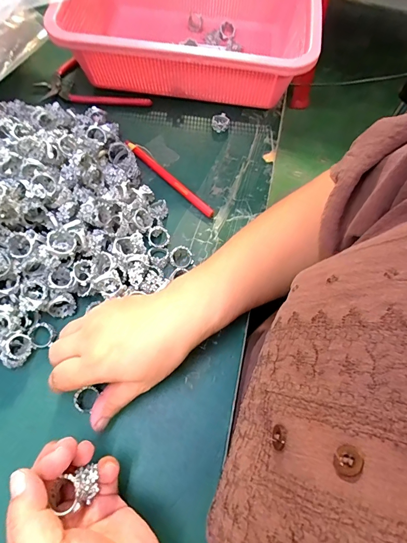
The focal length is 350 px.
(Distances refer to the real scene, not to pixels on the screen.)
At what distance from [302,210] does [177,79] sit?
0.776 feet

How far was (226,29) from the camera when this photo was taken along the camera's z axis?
1.584 ft

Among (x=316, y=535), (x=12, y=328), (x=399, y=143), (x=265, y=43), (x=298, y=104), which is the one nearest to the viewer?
(x=316, y=535)

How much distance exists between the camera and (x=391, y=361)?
0.16 metres

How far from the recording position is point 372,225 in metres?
0.24

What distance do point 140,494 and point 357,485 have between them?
19.0cm

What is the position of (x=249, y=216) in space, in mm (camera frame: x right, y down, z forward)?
(51, -61, 384)

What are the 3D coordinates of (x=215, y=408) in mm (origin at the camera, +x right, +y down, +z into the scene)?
(10, 120, 302)

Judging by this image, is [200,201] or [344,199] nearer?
[344,199]

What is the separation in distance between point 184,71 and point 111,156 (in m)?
0.13

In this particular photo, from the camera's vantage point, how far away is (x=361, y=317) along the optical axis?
17.8 centimetres

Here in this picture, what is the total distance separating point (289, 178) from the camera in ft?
4.30

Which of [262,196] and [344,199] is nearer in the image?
[344,199]

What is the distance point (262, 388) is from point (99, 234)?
0.700 ft

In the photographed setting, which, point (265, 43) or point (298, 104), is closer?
point (265, 43)

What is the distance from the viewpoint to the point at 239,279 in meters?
0.28

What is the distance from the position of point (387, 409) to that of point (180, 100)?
0.42 m

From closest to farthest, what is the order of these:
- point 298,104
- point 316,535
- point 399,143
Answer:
1. point 316,535
2. point 399,143
3. point 298,104

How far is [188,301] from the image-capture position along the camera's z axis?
0.862 ft

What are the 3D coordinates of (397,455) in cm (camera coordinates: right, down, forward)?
(8.4, 7.9, 14.9)

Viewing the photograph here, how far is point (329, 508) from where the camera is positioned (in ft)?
0.48

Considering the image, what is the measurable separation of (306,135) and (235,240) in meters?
1.31

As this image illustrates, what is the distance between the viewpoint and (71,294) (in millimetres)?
327
